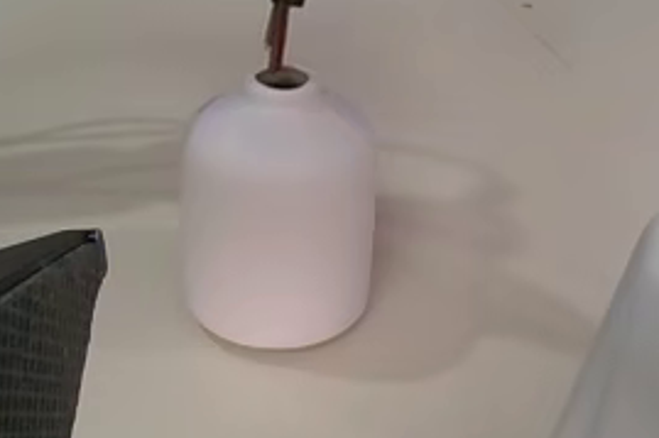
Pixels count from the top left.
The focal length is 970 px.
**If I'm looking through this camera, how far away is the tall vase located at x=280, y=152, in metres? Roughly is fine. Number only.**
0.34

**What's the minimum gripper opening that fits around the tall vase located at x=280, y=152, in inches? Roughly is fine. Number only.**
3

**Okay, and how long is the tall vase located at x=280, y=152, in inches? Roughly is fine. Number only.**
4

